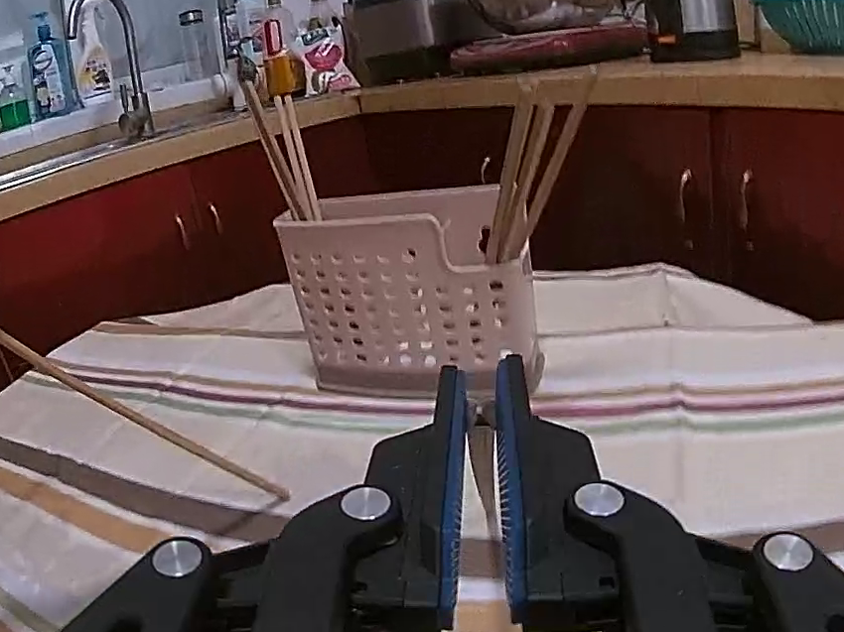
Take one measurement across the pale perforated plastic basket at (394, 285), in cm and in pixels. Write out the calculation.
Actual span ≈ 15.6 cm
Opposite edges: (398, 193), (416, 395)
Span in the image = √((416 − 398)² + (395 − 193)²) = 203 px
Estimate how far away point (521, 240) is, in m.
0.406
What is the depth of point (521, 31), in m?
1.093
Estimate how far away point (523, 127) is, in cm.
33.8
